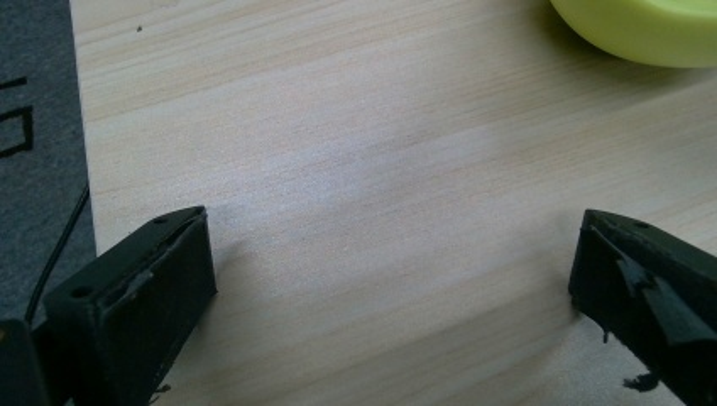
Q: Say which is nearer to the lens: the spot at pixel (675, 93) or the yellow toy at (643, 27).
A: yellow toy at (643, 27)
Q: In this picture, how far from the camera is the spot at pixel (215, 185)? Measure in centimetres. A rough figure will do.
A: 11
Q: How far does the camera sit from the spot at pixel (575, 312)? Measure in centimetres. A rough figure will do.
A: 10
